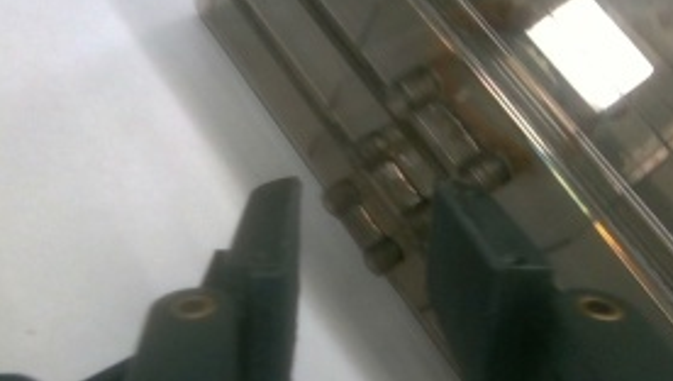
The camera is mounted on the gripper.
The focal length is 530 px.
Give me the depth of point <286, 345>.
Depth: 2.9 inches.
In the actual world, point <232, 111> is how far from point <286, 345>?
It comes to 6.0 inches.
Answer this for the image: point <262, 338> closer to the camera than point <320, 306>? Return a boolean.
true
How far does the camera sit from point <520, 247>?
Around 3.1 inches.
